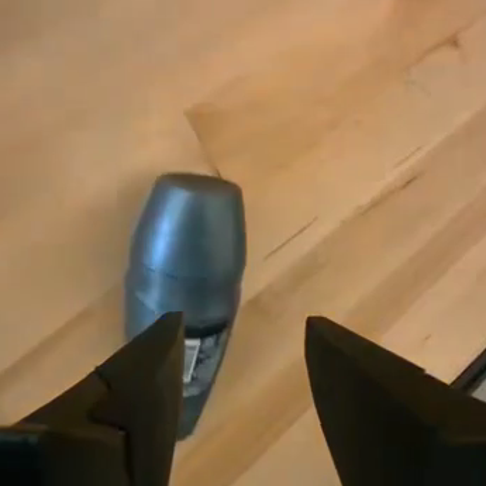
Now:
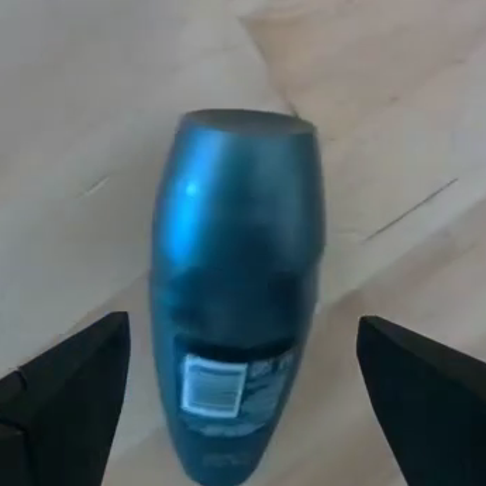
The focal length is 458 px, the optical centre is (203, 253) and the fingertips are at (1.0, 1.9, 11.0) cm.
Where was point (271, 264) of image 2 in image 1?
[219, 274]
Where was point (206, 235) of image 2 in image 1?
[175, 257]
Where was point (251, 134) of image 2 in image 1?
[204, 191]
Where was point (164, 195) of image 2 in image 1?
[143, 231]
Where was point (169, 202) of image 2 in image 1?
[148, 236]
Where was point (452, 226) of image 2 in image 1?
[316, 249]
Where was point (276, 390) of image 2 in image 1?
[215, 359]
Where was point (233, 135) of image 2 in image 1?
[193, 192]
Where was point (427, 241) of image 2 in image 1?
[301, 259]
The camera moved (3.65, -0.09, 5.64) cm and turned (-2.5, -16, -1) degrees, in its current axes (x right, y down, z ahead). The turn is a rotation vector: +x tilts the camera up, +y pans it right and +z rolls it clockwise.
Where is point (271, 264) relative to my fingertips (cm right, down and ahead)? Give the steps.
Same point in image 1: (219, 274)
Lens distortion: small
Corrected for the turn = (219, 274) rotated by (2.5, 16, 1) degrees = (352, 256)
Disparity in x = 352 − 271 = 81 px
Pixels from centre = 352 − 203 = 149 px
Depth = (focal length × move right − pixels from centre × move ahead) / disparity = (458 × 3.65 − 149 × 5.64) / 81 = (1671.7 − 840.36) / 81 = 831.34 / 81 = 10.3 cm
Right of the camera = (x − centre x) × depth / focal length = (271 − 203) × 10.3 / 458 = 1.5 cm
Down from the camera = (y − centre y) × depth / focal length = (264 − 253) × 10.3 / 458 = 0.2 cm
Offset = (right, down, depth) − fingertips = (1.5, 0.2, 10.3) − (1.0, 1.9, 11.0) = (0.5, -1.7, -0.7) cm
Would the fingertips close on that exact spot? no
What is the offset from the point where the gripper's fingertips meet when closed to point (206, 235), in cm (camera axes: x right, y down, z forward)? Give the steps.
Same point in image 1: (175, 257)
Lens distortion: small
Corrected for the turn = (175, 257) rotated by (2.5, 16, 1) degrees = (305, 237)
Disparity in x = 305 − 206 = 99 px
Pixels from centre = 305 − 203 = 102 px
Depth = (focal length × move right − pixels from centre × move ahead) / disparity = (458 × 3.65 − 102 × 5.64) / 99 = (1671.7 − 575.28) / 99 = 1096.42 / 99 = 11.1 cm
Right of the camera = (x − centre x) × depth / focal length = (206 − 203) × 11.1 / 458 = 0.1 cm
Down from the camera = (y − centre y) × depth / focal length = (235 − 253) × 11.1 / 458 = -0.4 cm
Offset = (right, down, depth) − fingertips = (0.1, -0.4, 11.1) − (1.0, 1.9, 11.0) = (-0.9, -2.3, 0.1) cm
Would the fingertips close on that exact spot? no
